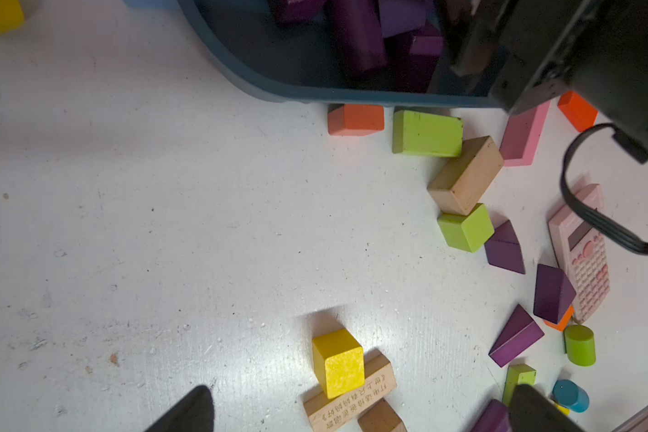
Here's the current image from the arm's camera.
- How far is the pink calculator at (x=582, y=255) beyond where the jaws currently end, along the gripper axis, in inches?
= 9.5
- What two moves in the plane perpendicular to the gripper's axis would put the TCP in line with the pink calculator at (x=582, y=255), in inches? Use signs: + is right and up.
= (10.1, -3.7)
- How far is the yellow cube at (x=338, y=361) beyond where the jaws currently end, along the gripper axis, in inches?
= 3.5
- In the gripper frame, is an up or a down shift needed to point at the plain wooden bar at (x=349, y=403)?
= down
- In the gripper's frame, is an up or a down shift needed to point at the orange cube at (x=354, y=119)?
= up
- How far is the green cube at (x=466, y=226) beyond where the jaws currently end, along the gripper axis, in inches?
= 6.4
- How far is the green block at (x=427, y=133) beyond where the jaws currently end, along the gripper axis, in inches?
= 7.1
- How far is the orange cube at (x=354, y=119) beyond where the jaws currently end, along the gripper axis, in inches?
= 5.6
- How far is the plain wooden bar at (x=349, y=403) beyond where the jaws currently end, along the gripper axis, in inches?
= 3.7
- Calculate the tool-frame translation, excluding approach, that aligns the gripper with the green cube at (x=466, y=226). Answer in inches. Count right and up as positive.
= (3.4, -0.9)
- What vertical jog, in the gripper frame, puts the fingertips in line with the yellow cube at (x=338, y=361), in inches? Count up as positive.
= -3.3
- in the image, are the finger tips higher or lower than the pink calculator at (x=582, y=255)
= lower
